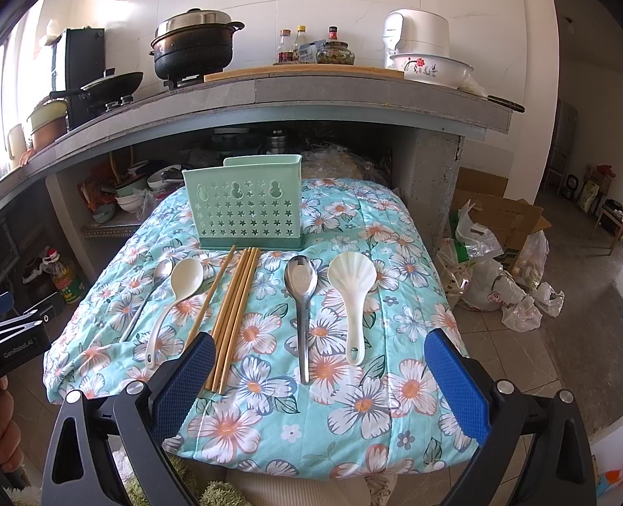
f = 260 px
- Compare the green holder at (249, 204) with the shell-shaped scoop at (354, 295): which one is closer to the camera?
- the shell-shaped scoop
- The flowered tabletop at (362, 408): less than 50 centimetres from camera? True or false?
- true
- What's the depth to the large metal spoon at (303, 304)? Roughly is fine.
- approximately 32 centimetres
- Can you tell me whether the spot at pixel (494, 349) or the chopsticks at (232, 312) is closer to the camera?
- the chopsticks at (232, 312)
